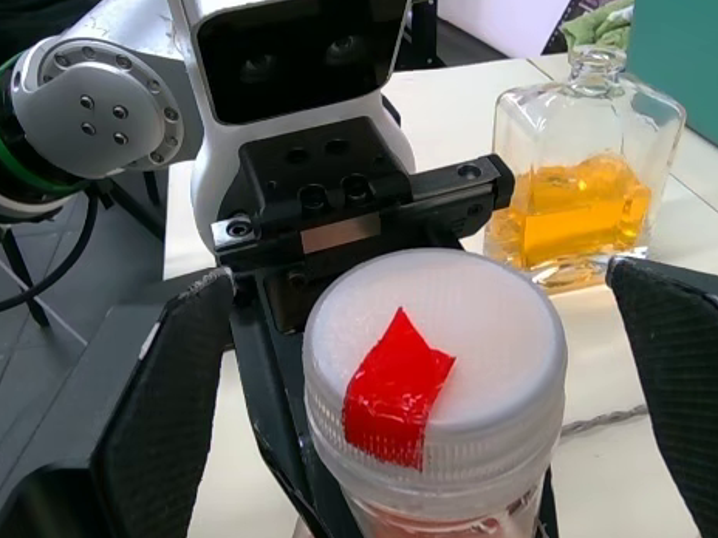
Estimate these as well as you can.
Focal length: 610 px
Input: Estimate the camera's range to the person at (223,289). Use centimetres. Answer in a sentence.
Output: I can't spot any person.
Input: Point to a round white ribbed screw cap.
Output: (432,351)
